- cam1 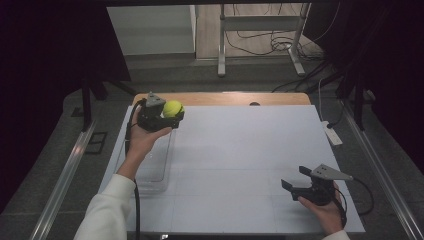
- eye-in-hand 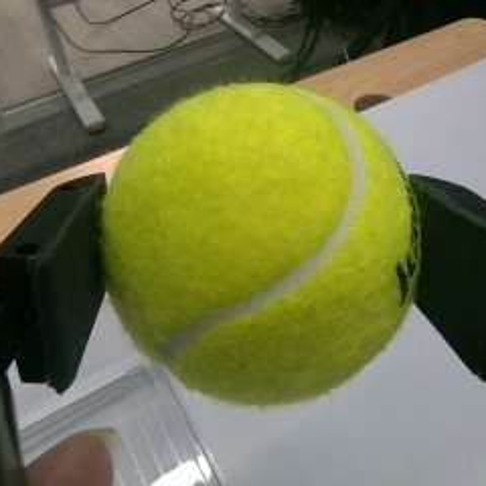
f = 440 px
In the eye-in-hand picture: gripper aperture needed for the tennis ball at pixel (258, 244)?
Approx. 67mm
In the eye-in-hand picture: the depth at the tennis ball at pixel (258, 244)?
Approx. 78mm
